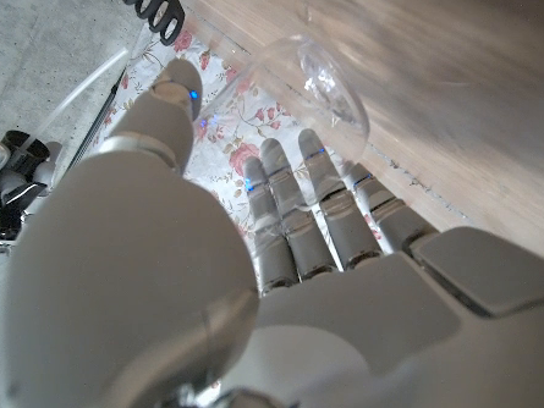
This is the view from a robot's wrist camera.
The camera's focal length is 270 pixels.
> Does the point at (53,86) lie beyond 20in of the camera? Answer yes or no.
Yes
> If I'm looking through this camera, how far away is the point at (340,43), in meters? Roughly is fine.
That's 0.13m.
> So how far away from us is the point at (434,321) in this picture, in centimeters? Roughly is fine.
The point at (434,321) sits about 5cm away.
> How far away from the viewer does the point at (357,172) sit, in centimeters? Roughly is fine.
Maybe 14cm.
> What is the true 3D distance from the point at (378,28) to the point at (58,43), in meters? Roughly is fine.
Around 0.95m.
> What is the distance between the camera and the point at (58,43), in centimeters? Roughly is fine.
Roughly 75cm.
